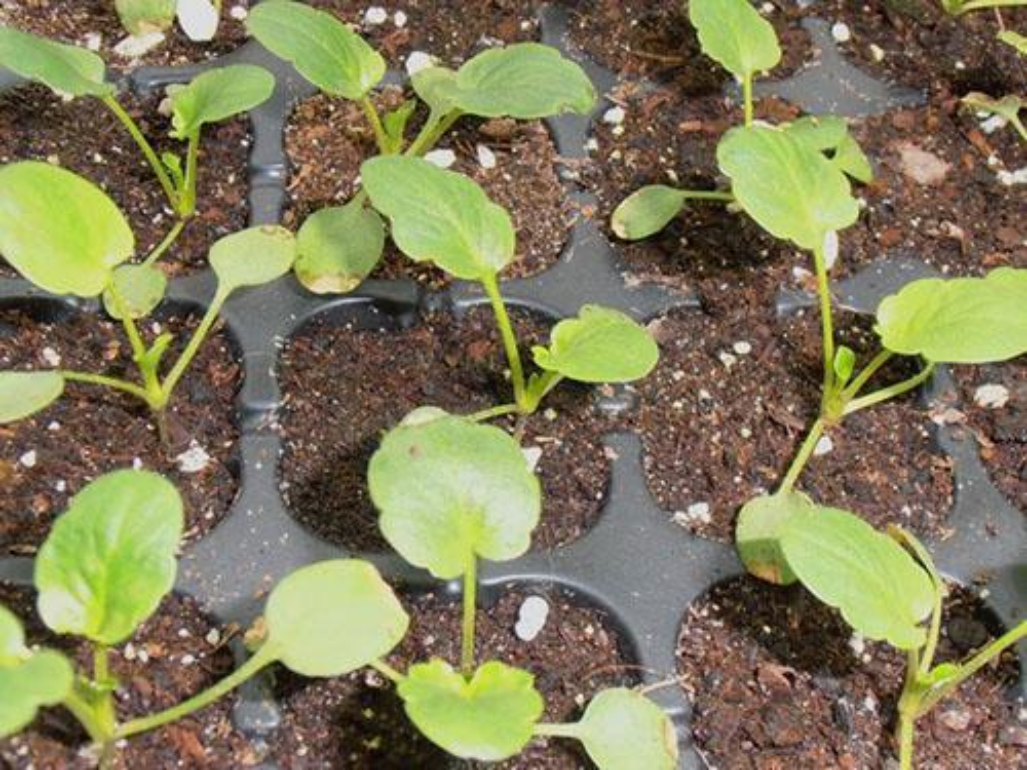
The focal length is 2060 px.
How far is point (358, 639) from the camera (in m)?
0.20
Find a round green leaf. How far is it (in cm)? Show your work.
Position in the image: (452, 493)
Edges: (372, 456), (533, 528)
Size in the image = sqrt((533 - 372)^2 + (528 - 456)^2) = 176 px
Physical size ≈ 1.8 cm
Depth = focal length * physical size / size in the image = 2060 * 1.8 / 176 = 21.1 cm
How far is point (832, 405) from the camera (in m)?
0.25
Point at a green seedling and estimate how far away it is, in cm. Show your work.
Position in the image: (479, 257)
Edges: (372, 159), (631, 380)
Size in the image = sqrt((631 - 372)^2 + (380 - 159)^2) = 340 px
Physical size ≈ 3.9 cm
Depth = focal length * physical size / size in the image = 2060 * 3.9 / 340 = 23.6 cm
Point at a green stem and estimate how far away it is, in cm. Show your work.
Position in the image: (200, 699)
Edges: (118, 738), (276, 656)
Size in the image = sqrt((276 - 118)^2 + (738 - 656)^2) = 178 px
Physical size ≈ 1.8 cm
Depth = focal length * physical size / size in the image = 2060 * 1.8 / 178 = 20.8 cm
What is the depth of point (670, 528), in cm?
24.0
